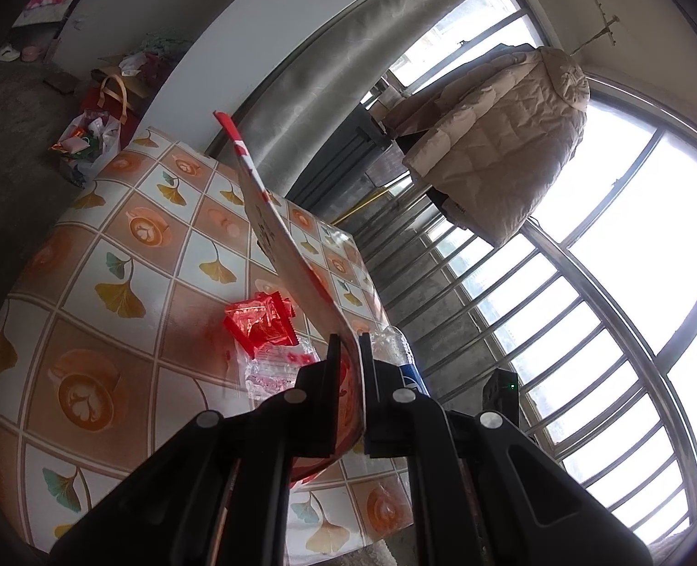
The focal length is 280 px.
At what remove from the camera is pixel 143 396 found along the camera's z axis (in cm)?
15.9

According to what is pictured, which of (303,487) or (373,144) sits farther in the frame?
(373,144)

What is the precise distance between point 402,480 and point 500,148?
42.70 inches

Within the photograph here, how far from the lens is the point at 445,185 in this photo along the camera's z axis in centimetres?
95.4

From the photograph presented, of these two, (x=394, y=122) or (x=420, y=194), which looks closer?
(x=394, y=122)

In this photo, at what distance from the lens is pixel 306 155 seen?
914 millimetres

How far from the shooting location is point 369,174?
147.4 cm

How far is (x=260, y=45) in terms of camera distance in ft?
2.030

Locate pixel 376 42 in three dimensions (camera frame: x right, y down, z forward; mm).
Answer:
(94, -801, 685)

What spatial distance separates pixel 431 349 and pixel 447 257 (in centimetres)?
47.3

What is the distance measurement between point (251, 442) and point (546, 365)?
1112 millimetres

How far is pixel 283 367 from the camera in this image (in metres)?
0.305

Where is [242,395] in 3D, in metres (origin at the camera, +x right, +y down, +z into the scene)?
(-0.100, 0.107, 0.239)

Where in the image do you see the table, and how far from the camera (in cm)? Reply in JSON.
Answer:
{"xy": [120, 211], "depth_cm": 23.3}

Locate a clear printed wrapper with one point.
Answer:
[275, 367]

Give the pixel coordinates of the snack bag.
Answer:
(280, 238)

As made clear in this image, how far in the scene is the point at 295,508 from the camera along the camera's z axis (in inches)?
7.29

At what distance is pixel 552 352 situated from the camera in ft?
2.707

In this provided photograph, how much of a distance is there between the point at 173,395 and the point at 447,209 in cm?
117.0

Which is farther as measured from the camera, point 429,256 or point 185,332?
point 429,256
